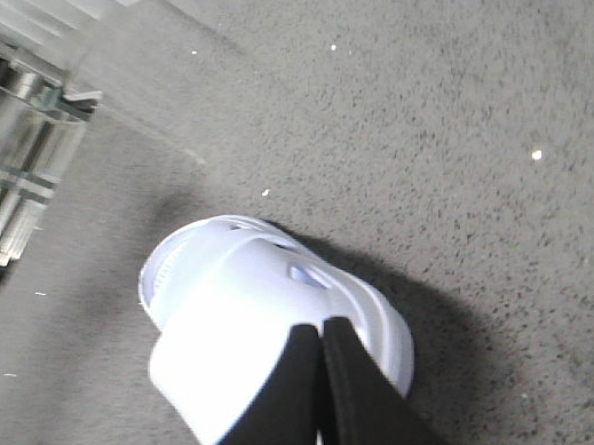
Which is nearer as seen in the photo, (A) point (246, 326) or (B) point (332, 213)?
(A) point (246, 326)

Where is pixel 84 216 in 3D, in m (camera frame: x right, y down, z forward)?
(-0.268, -0.008, 0.724)

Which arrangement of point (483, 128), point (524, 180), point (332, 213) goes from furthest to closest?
point (332, 213)
point (483, 128)
point (524, 180)

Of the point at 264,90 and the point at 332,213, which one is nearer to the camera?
the point at 332,213

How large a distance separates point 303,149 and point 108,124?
1.575ft

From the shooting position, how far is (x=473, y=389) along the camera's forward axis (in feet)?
0.830

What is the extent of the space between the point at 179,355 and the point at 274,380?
0.186 meters

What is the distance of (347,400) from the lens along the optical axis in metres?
0.082

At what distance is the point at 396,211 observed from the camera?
13.06 inches

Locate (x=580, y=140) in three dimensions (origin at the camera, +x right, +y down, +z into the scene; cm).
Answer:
(13.5, -3.9, 26.2)

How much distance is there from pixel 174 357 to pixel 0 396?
0.514 meters

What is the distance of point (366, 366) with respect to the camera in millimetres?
92

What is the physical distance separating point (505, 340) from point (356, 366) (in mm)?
183

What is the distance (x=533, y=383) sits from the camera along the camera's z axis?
9.23 inches

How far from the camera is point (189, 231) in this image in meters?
0.404

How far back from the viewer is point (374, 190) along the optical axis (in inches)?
13.89

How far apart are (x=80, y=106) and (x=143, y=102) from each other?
31.0 cm

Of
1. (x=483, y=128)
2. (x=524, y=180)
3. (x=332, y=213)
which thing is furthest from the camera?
(x=332, y=213)

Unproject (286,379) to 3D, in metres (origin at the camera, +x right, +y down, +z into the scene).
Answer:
(-0.002, 0.025, 0.090)

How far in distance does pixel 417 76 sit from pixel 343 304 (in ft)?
0.636

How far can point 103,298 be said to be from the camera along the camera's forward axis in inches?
22.77

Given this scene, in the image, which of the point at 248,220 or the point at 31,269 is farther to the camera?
the point at 31,269

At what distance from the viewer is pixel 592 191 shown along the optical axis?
0.248m
